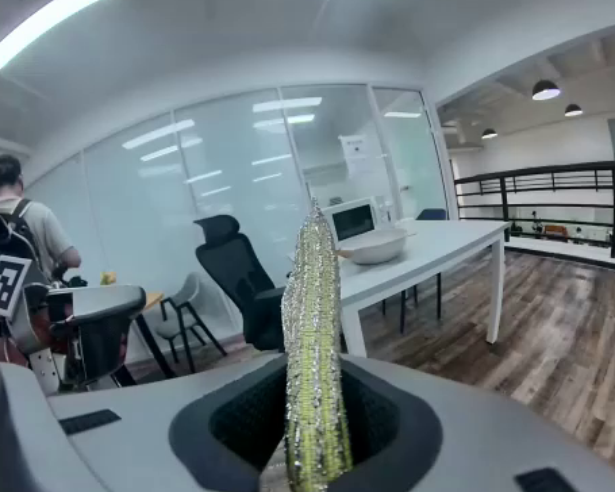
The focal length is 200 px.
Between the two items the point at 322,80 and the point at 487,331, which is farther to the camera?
the point at 322,80

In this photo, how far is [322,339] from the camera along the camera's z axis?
71 millimetres

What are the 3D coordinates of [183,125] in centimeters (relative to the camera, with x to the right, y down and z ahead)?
(-121.5, -118.7, 167.2)

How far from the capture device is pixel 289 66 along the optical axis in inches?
72.22

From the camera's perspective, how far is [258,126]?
185.5cm

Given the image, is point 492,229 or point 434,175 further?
point 434,175

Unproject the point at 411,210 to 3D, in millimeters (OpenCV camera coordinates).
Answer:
(1337, -466, 2455)

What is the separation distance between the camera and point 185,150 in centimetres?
170.8

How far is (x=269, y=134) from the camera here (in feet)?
6.200

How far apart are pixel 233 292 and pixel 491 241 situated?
126.2cm

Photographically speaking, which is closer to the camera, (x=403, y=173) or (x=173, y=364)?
(x=173, y=364)

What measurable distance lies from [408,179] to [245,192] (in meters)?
1.981

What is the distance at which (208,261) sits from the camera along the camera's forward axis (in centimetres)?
96.6

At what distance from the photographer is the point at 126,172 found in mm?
1564

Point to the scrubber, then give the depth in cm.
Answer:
(312, 350), 6.9 cm

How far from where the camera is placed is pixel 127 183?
5.180ft

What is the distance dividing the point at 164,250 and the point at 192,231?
13.31 inches

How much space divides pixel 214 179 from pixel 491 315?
7.786 feet
